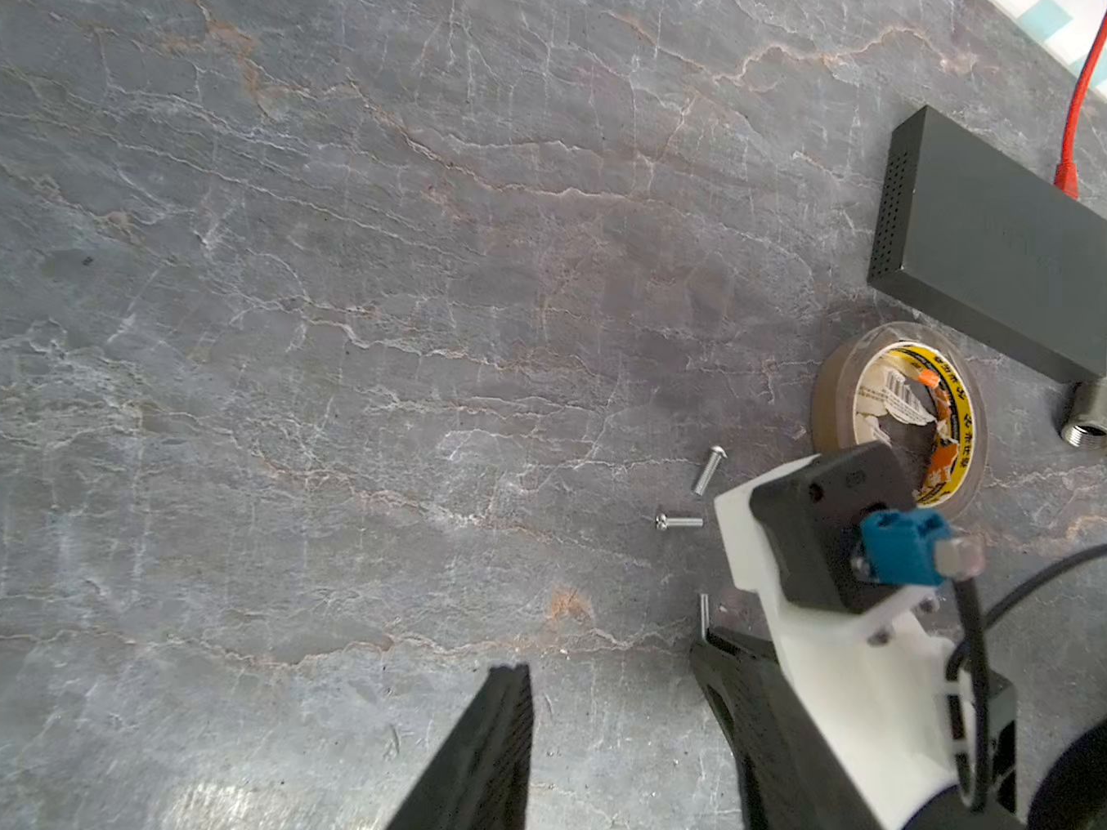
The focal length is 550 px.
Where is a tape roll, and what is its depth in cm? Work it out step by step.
Position in the image: (859, 390)
Edges: (824, 362), (985, 450)
Size in the image = sqrt((985 - 824)**2 + (450 - 362)**2) = 183 px
Real size ~ 10.0 cm
Depth = focal length * real size / size in the image = 550 * 10.0 / 183 = 30.1 cm
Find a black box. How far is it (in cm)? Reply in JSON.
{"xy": [990, 250], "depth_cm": 30.9}
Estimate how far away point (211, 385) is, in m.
0.201
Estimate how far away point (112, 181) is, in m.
0.200
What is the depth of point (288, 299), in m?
0.213
